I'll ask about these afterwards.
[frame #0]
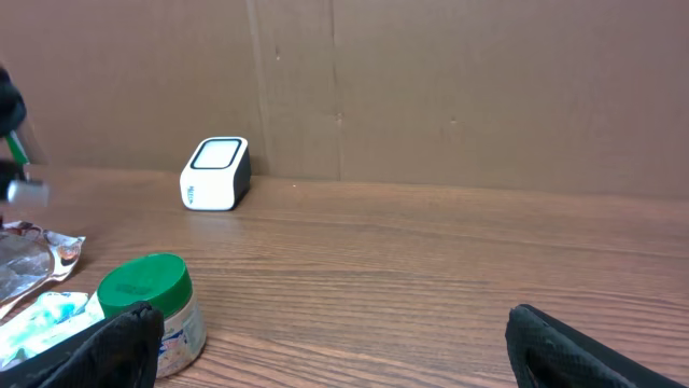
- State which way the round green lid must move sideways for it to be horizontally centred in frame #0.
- Right.
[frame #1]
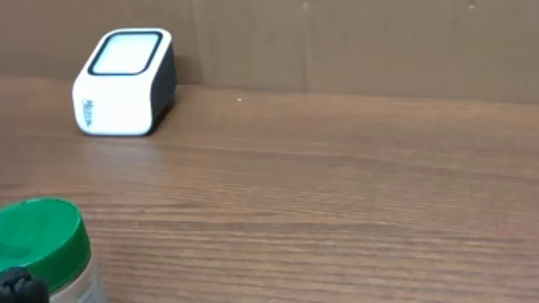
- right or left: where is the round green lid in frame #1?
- Left.
